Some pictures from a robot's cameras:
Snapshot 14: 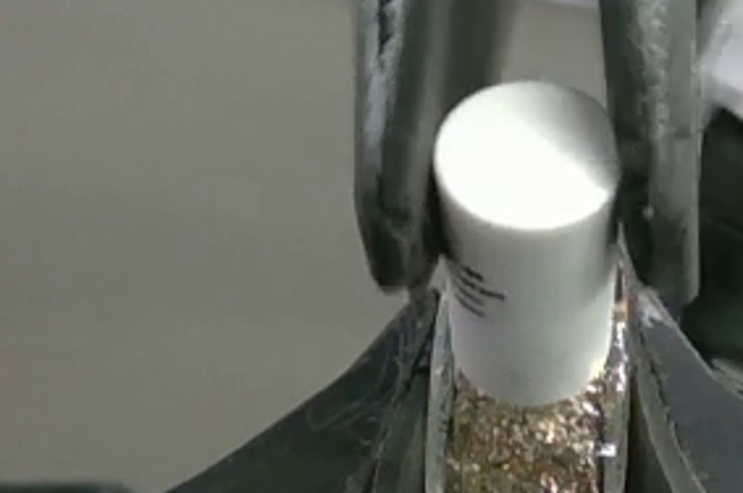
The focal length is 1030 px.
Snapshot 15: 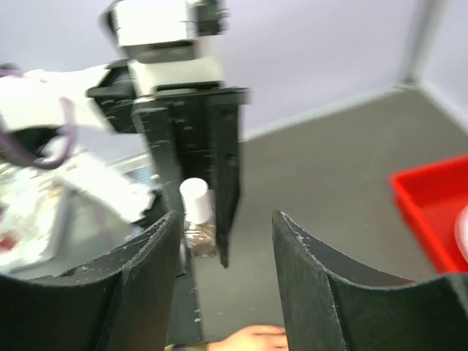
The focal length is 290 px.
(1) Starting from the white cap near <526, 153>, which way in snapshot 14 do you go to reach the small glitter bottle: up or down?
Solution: down
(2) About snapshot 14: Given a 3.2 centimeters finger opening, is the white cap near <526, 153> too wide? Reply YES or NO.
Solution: NO
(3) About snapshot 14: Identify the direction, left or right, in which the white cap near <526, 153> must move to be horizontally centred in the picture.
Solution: left
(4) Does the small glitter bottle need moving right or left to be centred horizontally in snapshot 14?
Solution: left
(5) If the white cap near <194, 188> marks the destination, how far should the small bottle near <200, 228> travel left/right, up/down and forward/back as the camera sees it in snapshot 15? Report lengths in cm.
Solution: 0.2 centimeters to the left, then 2.9 centimeters up, then 1.9 centimeters back
